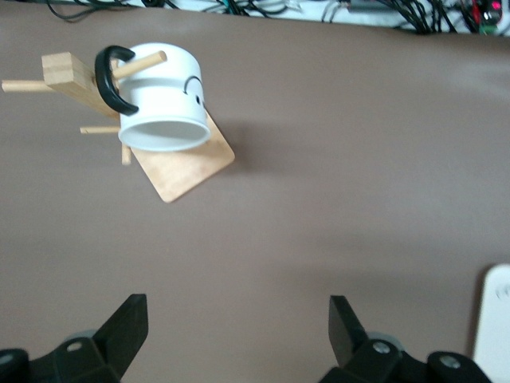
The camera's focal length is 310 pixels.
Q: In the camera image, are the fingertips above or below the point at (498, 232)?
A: The fingertips appear below the point at (498, 232) in the camera image.
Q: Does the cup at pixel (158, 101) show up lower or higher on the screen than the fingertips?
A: In the camera image, the cup at pixel (158, 101) appears higher than the fingertips.
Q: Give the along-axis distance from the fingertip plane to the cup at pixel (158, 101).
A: Roughly 14.1cm.
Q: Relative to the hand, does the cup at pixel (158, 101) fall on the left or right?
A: It's left for the cup at pixel (158, 101).
